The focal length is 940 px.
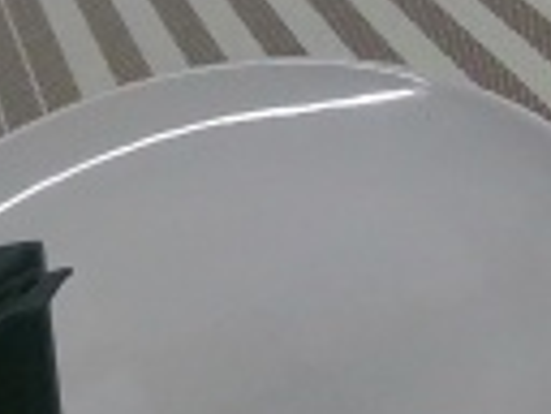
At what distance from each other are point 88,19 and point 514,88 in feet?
0.495

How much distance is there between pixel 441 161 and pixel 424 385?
0.206 feet

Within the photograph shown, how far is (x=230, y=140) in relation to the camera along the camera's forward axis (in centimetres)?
25.2

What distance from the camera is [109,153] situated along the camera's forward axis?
0.836 ft

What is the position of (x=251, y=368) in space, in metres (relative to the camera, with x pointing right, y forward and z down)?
(-0.005, 0.203, 0.035)

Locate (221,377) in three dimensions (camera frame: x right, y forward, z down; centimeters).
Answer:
(-1.1, 20.3, 3.7)

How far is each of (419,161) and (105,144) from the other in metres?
0.085

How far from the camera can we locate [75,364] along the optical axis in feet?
0.701

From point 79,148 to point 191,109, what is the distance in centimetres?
3.1

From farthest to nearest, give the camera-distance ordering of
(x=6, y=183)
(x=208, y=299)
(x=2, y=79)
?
(x=2, y=79)
(x=6, y=183)
(x=208, y=299)

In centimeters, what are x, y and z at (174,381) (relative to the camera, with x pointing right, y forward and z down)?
(-2.1, 20.5, 3.8)

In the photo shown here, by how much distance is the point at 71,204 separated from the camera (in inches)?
9.74

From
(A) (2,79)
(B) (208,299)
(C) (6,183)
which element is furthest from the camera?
(A) (2,79)

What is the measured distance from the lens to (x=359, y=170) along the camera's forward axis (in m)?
0.237

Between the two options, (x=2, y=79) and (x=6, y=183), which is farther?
(x=2, y=79)

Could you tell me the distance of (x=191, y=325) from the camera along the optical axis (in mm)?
215

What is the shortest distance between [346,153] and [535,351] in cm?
7.6

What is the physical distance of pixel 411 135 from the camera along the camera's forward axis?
23.6 centimetres

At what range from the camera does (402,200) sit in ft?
0.749

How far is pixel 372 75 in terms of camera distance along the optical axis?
0.247 metres

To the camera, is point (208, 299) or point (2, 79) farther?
point (2, 79)

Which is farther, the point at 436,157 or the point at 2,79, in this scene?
the point at 2,79

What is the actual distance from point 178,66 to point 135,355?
0.116 m
